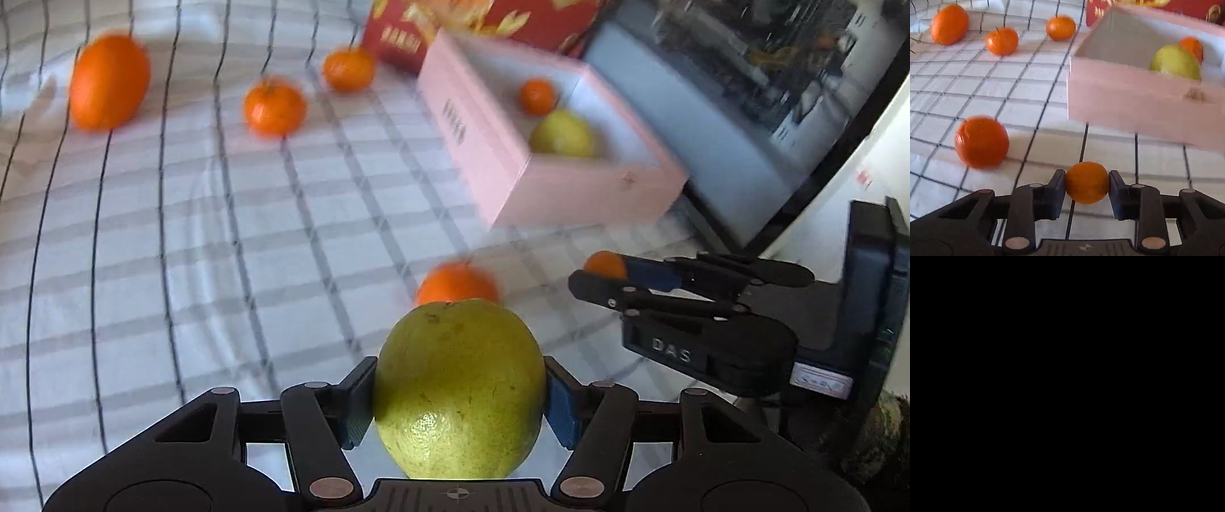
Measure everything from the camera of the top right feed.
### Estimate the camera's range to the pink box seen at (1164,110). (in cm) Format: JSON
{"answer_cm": 18.5}

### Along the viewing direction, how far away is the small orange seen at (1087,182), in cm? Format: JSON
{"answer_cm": 12.0}

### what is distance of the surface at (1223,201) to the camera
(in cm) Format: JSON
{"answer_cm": 15.5}

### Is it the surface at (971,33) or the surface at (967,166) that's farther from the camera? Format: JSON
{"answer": "surface at (971,33)"}

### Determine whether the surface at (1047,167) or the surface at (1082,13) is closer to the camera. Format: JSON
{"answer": "surface at (1047,167)"}

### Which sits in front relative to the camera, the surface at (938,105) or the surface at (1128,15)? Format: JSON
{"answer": "surface at (938,105)"}

